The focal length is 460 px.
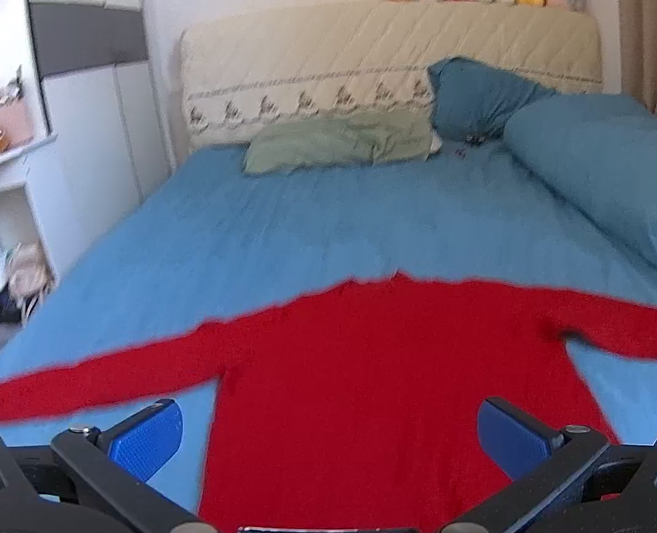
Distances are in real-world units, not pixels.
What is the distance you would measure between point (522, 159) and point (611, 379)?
0.912 meters

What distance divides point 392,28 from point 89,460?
1879mm

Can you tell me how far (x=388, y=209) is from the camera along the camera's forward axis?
1.051 metres

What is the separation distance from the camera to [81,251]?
4.200 ft

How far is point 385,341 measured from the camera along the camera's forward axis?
1.985 feet

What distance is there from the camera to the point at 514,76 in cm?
156.6

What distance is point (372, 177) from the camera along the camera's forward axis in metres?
1.301

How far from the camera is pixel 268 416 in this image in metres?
0.504

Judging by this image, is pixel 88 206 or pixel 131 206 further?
pixel 131 206

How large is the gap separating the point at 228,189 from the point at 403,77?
86.7 centimetres

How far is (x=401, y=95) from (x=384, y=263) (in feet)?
3.758

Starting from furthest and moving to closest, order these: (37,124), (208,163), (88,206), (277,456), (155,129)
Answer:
(155,129)
(208,163)
(88,206)
(37,124)
(277,456)

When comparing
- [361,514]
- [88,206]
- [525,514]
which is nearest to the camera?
[525,514]

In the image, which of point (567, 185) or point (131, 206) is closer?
point (567, 185)

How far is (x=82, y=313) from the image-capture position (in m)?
0.749

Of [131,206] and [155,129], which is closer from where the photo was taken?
[131,206]

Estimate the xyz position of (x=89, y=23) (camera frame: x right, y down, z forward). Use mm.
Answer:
(-844, -883, 1305)

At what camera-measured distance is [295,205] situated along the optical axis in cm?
114.7

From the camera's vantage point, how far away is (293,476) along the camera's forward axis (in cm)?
42.3

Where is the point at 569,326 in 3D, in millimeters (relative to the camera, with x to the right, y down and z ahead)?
(338, 79, 576)

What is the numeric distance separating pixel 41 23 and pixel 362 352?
51.85 inches

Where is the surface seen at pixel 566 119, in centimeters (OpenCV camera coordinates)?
(62.3, -39.7, 105.3)

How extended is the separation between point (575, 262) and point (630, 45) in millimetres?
862
